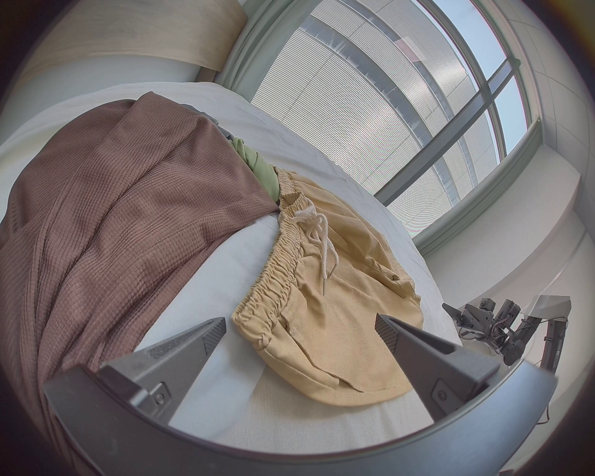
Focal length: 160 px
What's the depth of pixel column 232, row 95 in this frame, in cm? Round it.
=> 65 cm
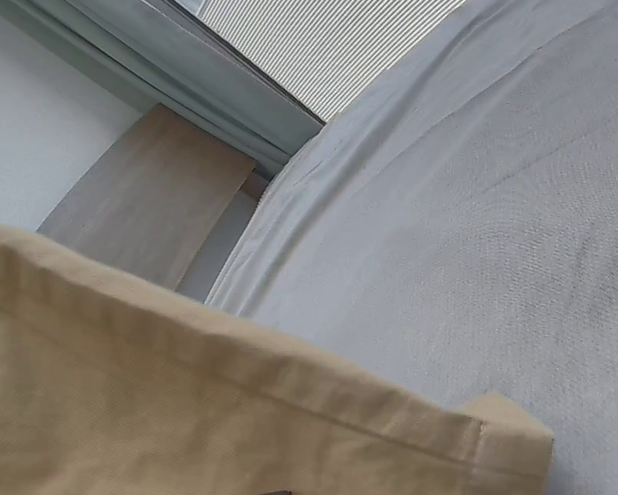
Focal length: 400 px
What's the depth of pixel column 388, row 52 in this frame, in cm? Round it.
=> 109 cm
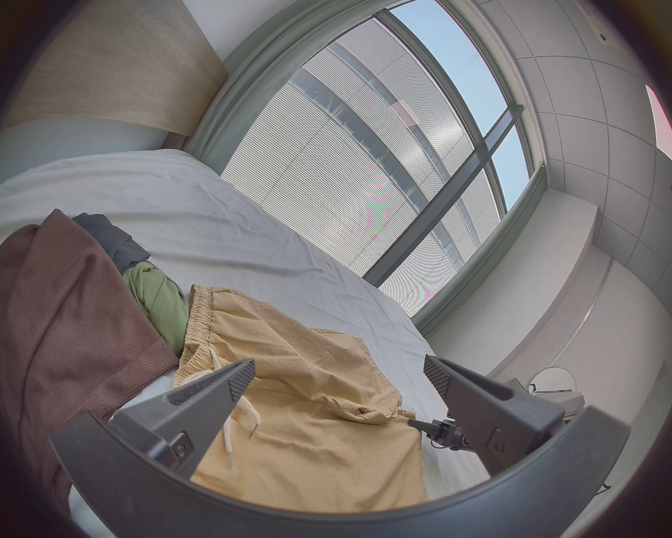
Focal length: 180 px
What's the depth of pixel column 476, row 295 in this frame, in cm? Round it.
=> 175 cm
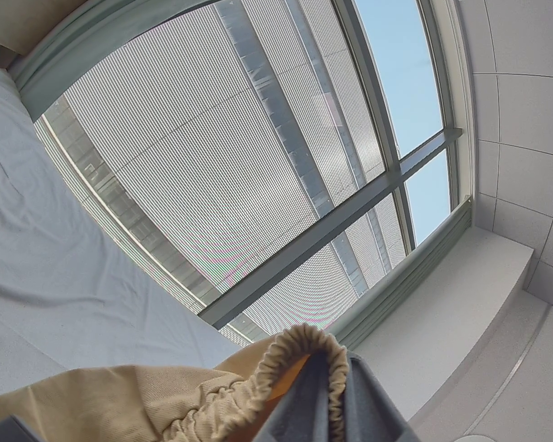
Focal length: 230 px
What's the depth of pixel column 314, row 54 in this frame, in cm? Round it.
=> 118 cm
